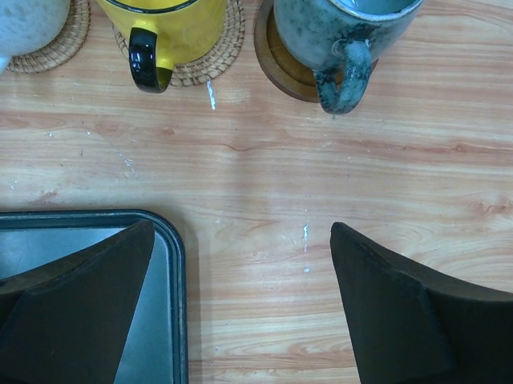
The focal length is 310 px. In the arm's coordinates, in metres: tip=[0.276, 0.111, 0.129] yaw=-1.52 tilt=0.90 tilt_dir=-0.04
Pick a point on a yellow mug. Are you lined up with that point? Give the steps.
Yellow mug: at (168, 32)
Where the gripper would land if lowered straight down: (231, 217)
Error right in the picture ≈ -0.041 m
Error up in the picture ≈ 0.116 m
Picture right, in the arm's axes = (cos(yaw), sin(yaw)) = (cos(-1.52), sin(-1.52)) = (0.051, -0.999)
Picture up, in the arm's axes = (-sin(yaw), cos(yaw)) = (0.999, 0.051)
Move = error right · picture right + error up · picture up = -0.041 · (0.051, -0.999) + 0.116 · (0.999, 0.051) = (0.114, 0.047) m
Goal = tip + move = (0.276, 0.111) + (0.114, 0.047) = (0.390, 0.158) m
Length of the move = √(0.114² + 0.047²) = 0.123 m
Lined up (within 0.02 m)? 0.123 ≥ 0.02, so no
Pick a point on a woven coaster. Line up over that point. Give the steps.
Woven coaster: at (195, 72)
Where the gripper would land if lowered straight down: (231, 217)
Error right in the picture ≈ -0.031 m
Error up in the picture ≈ 0.120 m
Picture right, in the arm's axes = (cos(yaw), sin(yaw)) = (cos(-1.52), sin(-1.52)) = (0.051, -0.999)
Picture up, in the arm's axes = (-sin(yaw), cos(yaw)) = (0.999, 0.051)
Move = error right · picture right + error up · picture up = -0.031 · (0.051, -0.999) + 0.120 · (0.999, 0.051) = (0.118, 0.037) m
Goal = tip + move = (0.276, 0.111) + (0.118, 0.037) = (0.394, 0.148) m
Length of the move = √(0.118² + 0.037²) = 0.124 m
Already lined up (within 0.02 m)? 0.124 ≥ 0.02, so no
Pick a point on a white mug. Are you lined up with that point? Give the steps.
White mug: at (30, 23)
Where the gripper would land if lowered straight down: (231, 217)
Error right in the picture ≈ -0.130 m
Error up in the picture ≈ 0.128 m
Picture right, in the arm's axes = (cos(yaw), sin(yaw)) = (cos(-1.52), sin(-1.52)) = (0.051, -0.999)
Picture up, in the arm's axes = (-sin(yaw), cos(yaw)) = (0.999, 0.051)
Move = error right · picture right + error up · picture up = -0.130 · (0.051, -0.999) + 0.128 · (0.999, 0.051) = (0.121, 0.136) m
Goal = tip + move = (0.276, 0.111) + (0.121, 0.136) = (0.397, 0.247) m
Length of the move = √(0.121² + 0.136²) = 0.182 m
Lined up (within 0.02 m)? 0.182 ≥ 0.02, so no
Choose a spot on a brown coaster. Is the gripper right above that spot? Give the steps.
Brown coaster: at (285, 72)
Where the gripper would land if lowered straight down: (231, 217)
Error right in the picture ≈ 0.044 m
Error up in the picture ≈ 0.121 m
Picture right, in the arm's axes = (cos(yaw), sin(yaw)) = (cos(-1.52), sin(-1.52)) = (0.051, -0.999)
Picture up, in the arm's axes = (-sin(yaw), cos(yaw)) = (0.999, 0.051)
Move = error right · picture right + error up · picture up = 0.044 · (0.051, -0.999) + 0.121 · (0.999, 0.051) = (0.123, -0.038) m
Goal = tip + move = (0.276, 0.111) + (0.123, -0.038) = (0.399, 0.073) m
Length of the move = √(0.123² + (-0.038)²) = 0.129 m
Lined up (within 0.02 m)? 0.129 ≥ 0.02, so no
